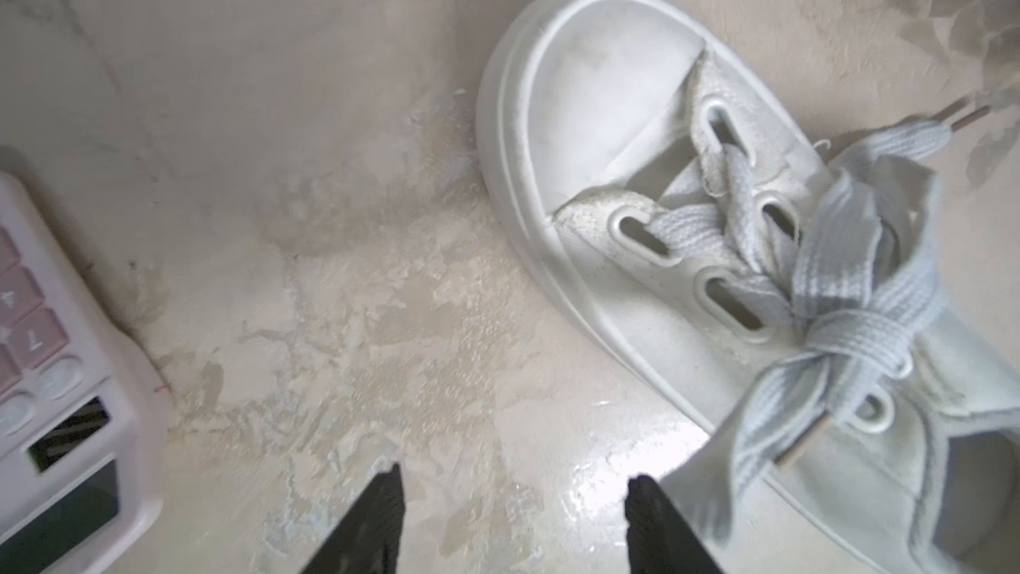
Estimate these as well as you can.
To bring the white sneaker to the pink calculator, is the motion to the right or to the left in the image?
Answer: Left.
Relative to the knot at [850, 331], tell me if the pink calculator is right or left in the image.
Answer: Left.
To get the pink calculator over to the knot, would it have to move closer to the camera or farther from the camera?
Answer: Closer.
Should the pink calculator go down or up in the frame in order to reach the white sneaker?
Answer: Up.
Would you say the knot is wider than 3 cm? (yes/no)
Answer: No.
